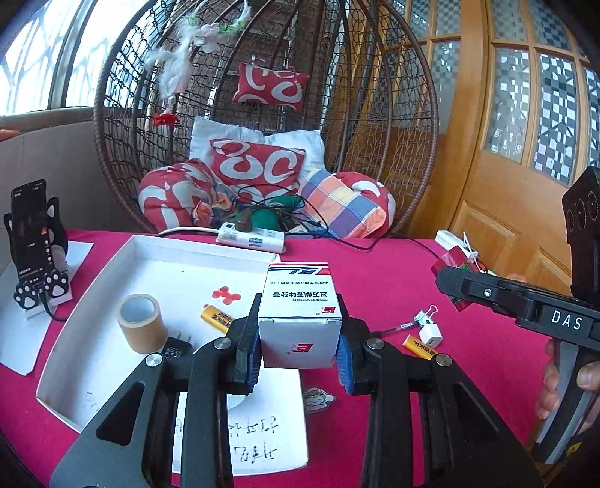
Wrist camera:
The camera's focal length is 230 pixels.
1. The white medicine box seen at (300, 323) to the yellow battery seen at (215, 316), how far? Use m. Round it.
0.21 m
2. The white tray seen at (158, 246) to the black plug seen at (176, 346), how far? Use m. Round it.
0.19 m
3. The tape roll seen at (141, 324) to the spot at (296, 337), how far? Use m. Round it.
0.18 m
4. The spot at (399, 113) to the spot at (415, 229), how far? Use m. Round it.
0.45 m
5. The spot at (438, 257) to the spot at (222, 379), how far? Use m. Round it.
0.65 m
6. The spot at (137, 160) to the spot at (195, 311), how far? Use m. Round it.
0.50 m
